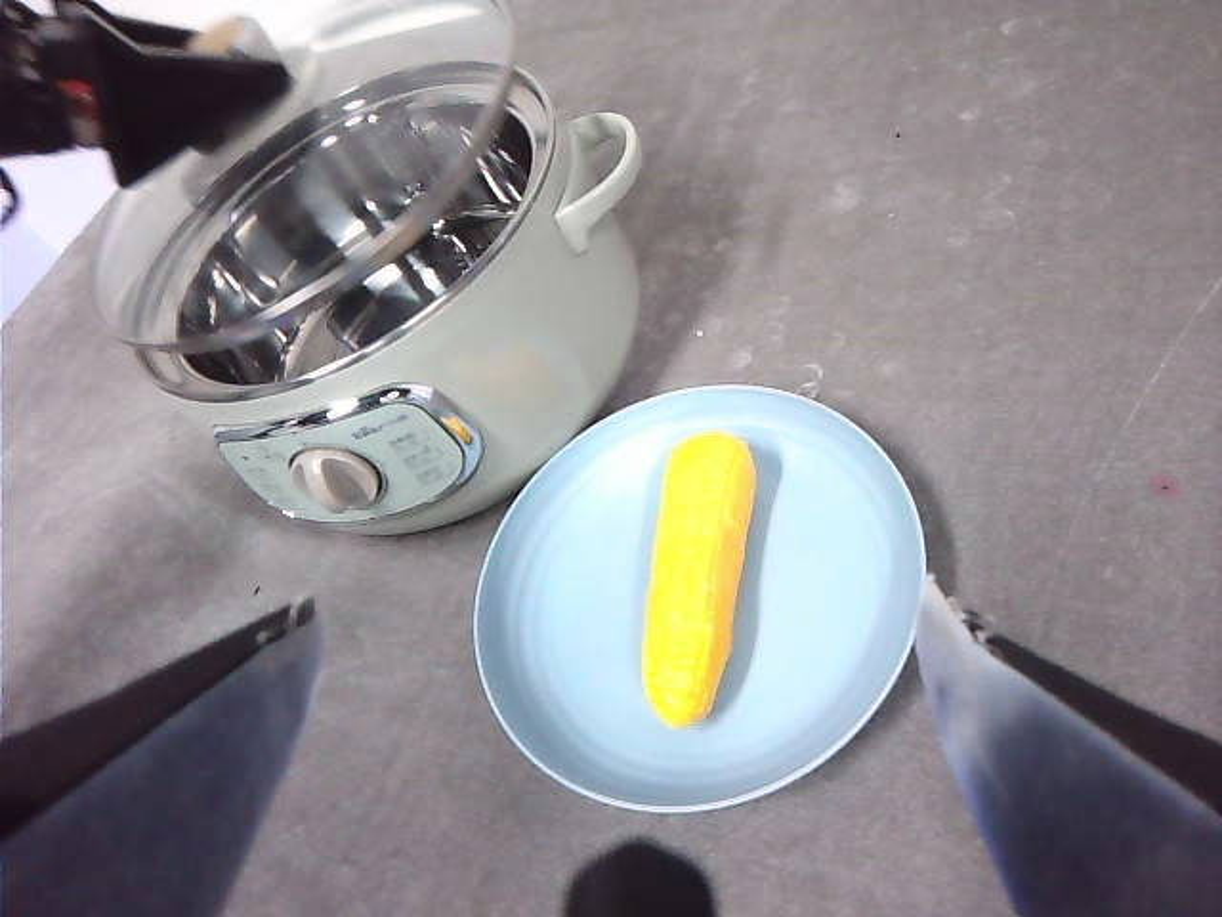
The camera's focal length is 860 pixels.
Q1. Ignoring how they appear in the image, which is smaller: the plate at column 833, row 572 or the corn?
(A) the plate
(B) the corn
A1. (B)

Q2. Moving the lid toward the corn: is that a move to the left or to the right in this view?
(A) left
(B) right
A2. (B)

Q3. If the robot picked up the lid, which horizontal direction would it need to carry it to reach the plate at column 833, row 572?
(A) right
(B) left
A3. (A)

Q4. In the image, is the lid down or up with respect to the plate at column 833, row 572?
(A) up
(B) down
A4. (A)

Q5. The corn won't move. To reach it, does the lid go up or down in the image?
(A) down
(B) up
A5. (A)

